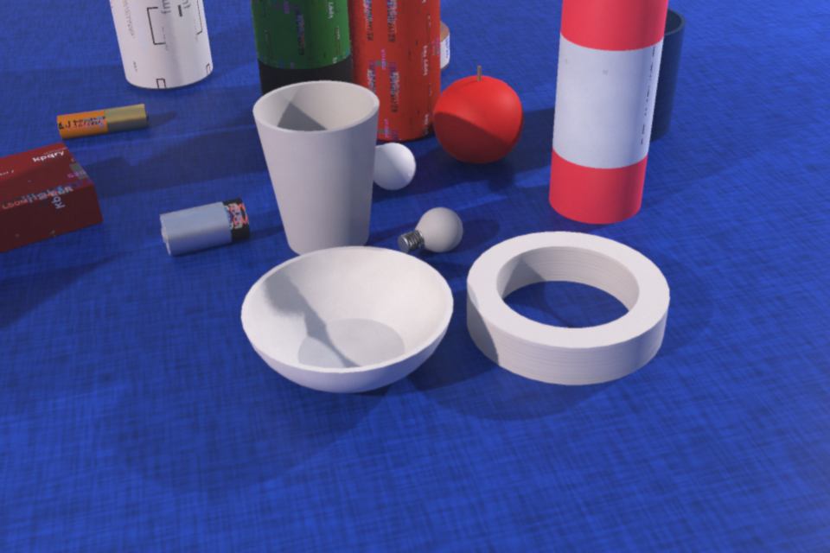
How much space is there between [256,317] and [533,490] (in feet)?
0.55

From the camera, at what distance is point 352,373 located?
42.2 cm

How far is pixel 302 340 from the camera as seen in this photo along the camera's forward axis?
0.49m

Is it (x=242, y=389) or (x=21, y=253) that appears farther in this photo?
(x=21, y=253)

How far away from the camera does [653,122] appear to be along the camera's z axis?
672 mm

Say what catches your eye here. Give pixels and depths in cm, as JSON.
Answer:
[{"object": "bulb", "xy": [393, 166], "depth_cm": 60.9}]

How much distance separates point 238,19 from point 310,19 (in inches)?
10.40

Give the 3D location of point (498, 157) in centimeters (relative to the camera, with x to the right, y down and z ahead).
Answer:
(5.8, -8.3, 64.3)

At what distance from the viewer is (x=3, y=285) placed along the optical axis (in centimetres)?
54.6

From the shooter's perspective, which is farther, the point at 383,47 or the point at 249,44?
the point at 249,44

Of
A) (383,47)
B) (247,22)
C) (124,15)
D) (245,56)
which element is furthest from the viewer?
(247,22)

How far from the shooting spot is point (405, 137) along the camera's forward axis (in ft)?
2.23

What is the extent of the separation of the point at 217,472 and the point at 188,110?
1.334 feet

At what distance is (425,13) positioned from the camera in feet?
2.09

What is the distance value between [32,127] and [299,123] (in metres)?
0.28

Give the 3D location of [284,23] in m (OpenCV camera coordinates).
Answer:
(-0.098, -0.189, 0.687)

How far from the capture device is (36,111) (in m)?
0.75

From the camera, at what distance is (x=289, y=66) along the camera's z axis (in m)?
0.71
